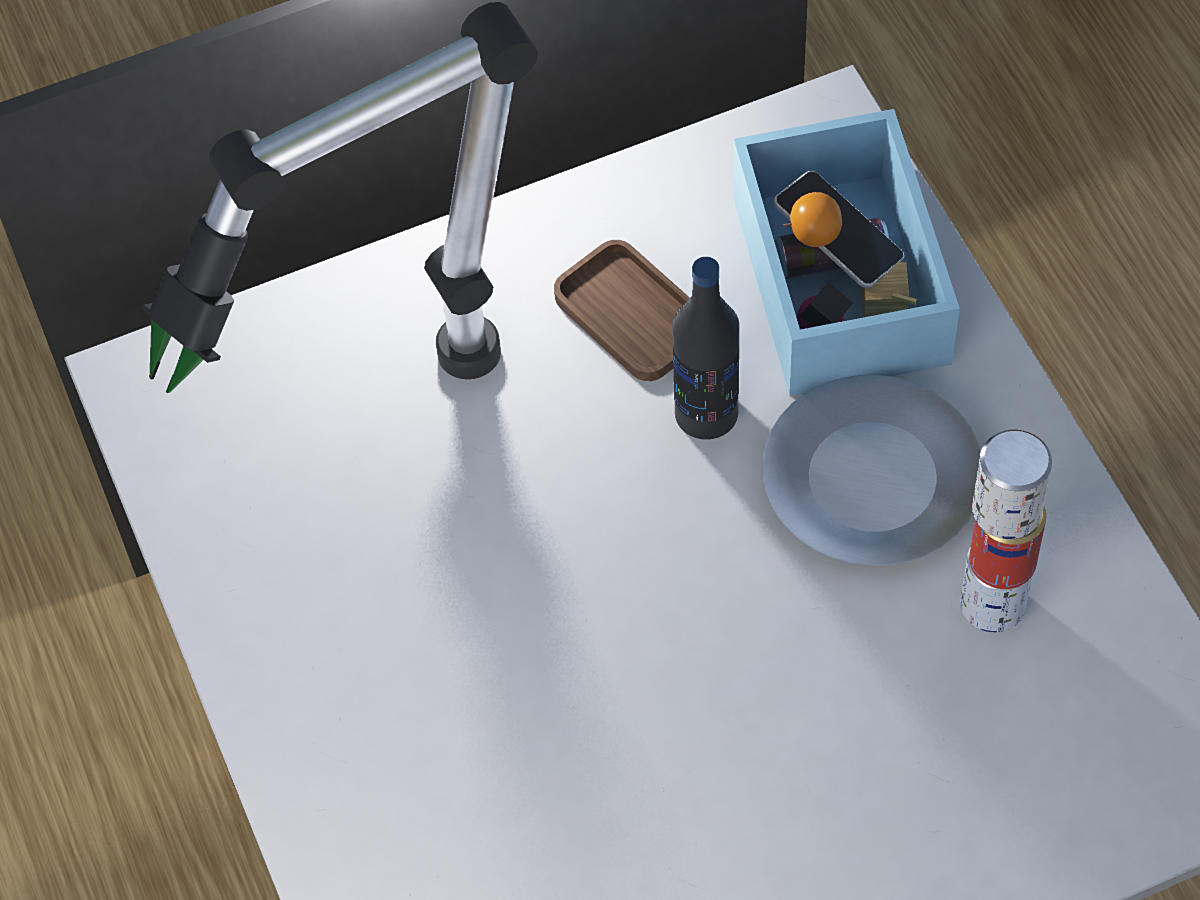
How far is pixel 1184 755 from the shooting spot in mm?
3025

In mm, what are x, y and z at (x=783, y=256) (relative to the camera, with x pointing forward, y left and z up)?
(3326, -222, 234)

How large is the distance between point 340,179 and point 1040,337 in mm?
1269

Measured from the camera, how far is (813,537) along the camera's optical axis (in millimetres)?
3162

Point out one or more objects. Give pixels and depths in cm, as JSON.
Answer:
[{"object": "can", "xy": [1011, 484], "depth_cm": 282.9}, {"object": "block", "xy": [826, 307], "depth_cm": 323.1}]

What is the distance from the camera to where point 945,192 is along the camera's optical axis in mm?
4433

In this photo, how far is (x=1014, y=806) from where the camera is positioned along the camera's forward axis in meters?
3.001

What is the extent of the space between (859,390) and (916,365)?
7.8 centimetres

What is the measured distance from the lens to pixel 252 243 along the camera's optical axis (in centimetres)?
358.1

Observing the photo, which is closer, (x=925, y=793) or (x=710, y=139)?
(x=925, y=793)

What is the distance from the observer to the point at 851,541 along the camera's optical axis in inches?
124.64

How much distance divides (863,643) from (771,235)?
504 millimetres

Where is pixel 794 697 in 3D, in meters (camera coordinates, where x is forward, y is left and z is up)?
(3.078, -0.218, -0.277)

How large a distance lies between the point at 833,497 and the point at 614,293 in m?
0.389

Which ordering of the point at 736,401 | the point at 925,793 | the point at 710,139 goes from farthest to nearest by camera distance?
1. the point at 710,139
2. the point at 736,401
3. the point at 925,793

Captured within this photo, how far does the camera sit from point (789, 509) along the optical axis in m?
3.184

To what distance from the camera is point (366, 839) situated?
3.008 m

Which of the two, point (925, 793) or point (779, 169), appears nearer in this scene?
point (925, 793)
